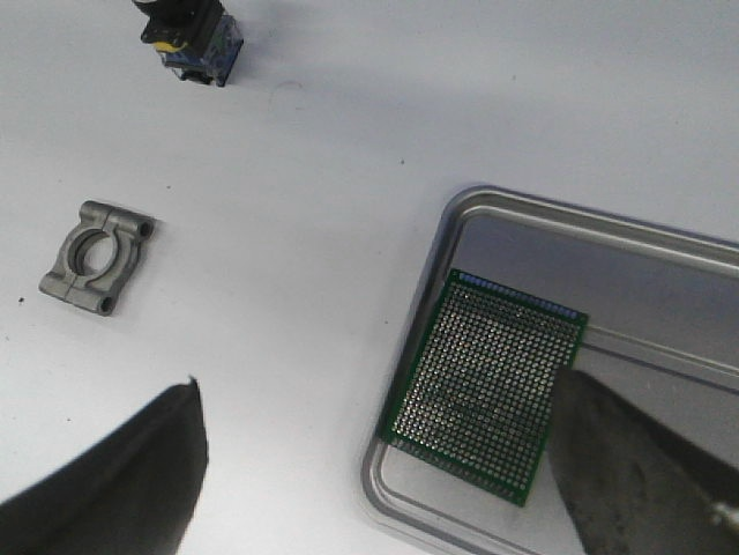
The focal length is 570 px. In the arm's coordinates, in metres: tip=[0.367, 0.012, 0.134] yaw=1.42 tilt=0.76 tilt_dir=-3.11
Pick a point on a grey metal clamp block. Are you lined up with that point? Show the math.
Grey metal clamp block: at (94, 291)
Spot straight below the gripper: (434, 455)
Offset right in the image ≈ -0.159 m
Offset up in the image ≈ 0.079 m
Image right, in the arm's axes = (cos(yaw), sin(yaw)) = (cos(1.42), sin(1.42)) = (0.150, 0.989)
Image up, in the arm's axes = (-sin(yaw), cos(yaw)) = (-0.989, 0.150)
Move = offset right × image right + offset up × image up = -0.159 × (0.150, 0.989) + 0.079 × (-0.989, 0.150) = (-0.102, -0.145) m
Target = tip + move = (0.367, 0.012) + (-0.102, -0.145) = (0.265, -0.133) m
Length of the move = √((-0.102)² + (-0.145)²) = 0.177 m
Lined up (within 0.02 m)? 0.177 ≥ 0.02, so no
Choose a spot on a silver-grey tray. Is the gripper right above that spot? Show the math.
Silver-grey tray: at (655, 288)
Spot straight below the gripper: (434, 455)
Offset right in the image ≈ 0.096 m
Offset up in the image ≈ 0.063 m
Image right, in the arm's axes = (cos(yaw), sin(yaw)) = (cos(1.42), sin(1.42)) = (0.150, 0.989)
Image up, in the arm's axes = (-sin(yaw), cos(yaw)) = (-0.989, 0.150)
Move = offset right × image right + offset up × image up = 0.096 × (0.150, 0.989) + 0.063 × (-0.989, 0.150) = (-0.048, 0.104) m
Target = tip + move = (0.367, 0.012) + (-0.048, 0.104) = (0.319, 0.116) m
Length of the move = √((-0.048)² + 0.104²) = 0.115 m
Lined up (within 0.02 m)? 0.115 ≥ 0.02, so no
